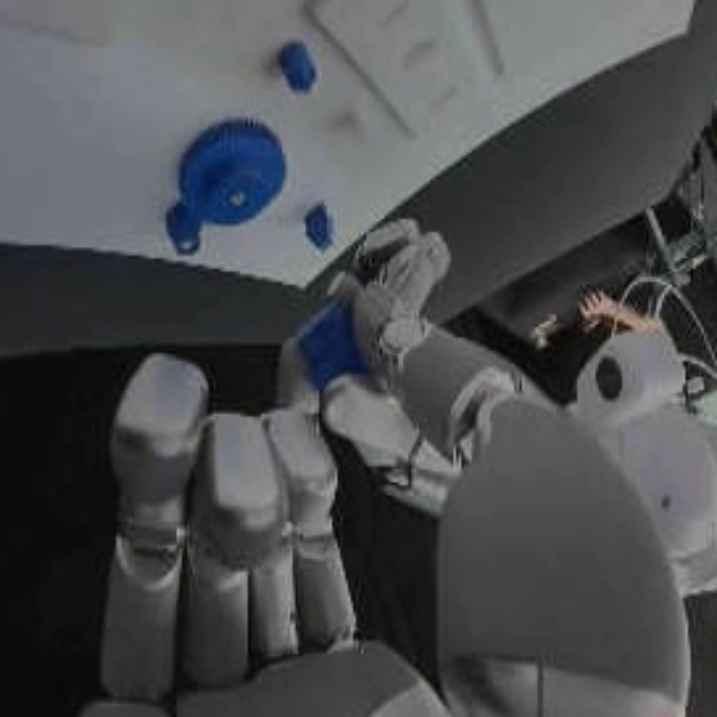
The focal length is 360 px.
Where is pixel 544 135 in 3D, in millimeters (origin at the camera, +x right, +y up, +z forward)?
(165, 168, 280)

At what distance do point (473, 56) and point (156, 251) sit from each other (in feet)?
0.718

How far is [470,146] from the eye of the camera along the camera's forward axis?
0.258 m

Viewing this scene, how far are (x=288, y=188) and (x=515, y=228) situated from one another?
1.105 ft

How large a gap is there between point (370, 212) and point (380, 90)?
0.386 ft

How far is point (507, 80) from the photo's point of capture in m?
0.200

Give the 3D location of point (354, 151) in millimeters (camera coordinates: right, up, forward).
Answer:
(-2, 111, 225)

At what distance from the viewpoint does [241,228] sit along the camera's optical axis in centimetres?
24.3

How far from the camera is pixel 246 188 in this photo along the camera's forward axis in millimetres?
186

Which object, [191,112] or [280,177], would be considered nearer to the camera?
[191,112]

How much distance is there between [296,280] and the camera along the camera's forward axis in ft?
1.141

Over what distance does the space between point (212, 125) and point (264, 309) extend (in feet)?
0.752

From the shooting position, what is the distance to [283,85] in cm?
16.2

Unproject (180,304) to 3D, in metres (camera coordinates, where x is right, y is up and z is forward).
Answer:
(-0.159, 0.043, 0.296)

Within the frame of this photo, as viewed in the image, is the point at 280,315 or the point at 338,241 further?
the point at 280,315

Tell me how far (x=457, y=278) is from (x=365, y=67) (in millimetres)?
414

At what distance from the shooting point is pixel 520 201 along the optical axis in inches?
15.10

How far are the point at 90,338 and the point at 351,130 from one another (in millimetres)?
248

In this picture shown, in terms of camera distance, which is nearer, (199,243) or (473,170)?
(199,243)

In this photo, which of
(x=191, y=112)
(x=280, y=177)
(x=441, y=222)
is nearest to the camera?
(x=191, y=112)

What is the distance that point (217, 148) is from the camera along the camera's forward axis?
6.43 inches

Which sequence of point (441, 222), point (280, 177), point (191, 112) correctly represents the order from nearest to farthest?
point (191, 112)
point (280, 177)
point (441, 222)

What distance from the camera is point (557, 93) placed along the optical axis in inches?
8.72
